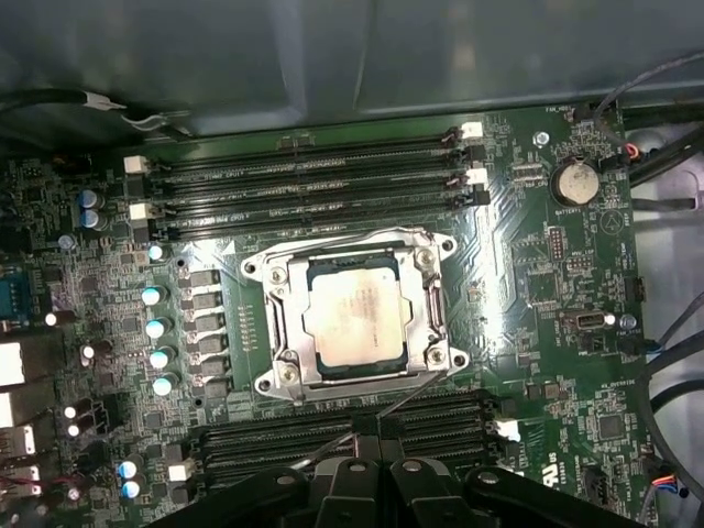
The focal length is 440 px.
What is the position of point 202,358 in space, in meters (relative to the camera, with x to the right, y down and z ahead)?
(-0.071, 0.042, 0.206)

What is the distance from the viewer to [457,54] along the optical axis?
0.502 feet

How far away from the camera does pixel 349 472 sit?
11.0 cm

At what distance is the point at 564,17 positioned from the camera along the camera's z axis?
0.13m

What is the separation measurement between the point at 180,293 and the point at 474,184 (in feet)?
0.48

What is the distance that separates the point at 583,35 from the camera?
149mm

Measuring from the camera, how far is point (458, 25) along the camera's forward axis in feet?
0.44

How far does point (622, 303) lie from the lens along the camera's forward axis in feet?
0.72

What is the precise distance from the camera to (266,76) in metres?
0.16

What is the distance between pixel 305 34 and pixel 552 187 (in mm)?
145

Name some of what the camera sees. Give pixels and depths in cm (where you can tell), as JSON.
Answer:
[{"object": "cpu", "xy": [354, 317], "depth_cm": 20.3}, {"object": "thin wire lever", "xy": [393, 406]}, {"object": "green board", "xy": [539, 276], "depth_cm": 21.7}]

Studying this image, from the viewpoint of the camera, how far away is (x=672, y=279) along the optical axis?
0.23m

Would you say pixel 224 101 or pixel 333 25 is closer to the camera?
pixel 333 25

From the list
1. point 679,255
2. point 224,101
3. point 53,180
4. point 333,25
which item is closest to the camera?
point 333,25

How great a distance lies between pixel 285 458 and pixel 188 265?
10.2 centimetres

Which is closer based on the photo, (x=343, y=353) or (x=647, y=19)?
(x=647, y=19)

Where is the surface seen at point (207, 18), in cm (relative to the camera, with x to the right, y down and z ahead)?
(-4.0, -6.9, 11.8)

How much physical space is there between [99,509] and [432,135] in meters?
0.24
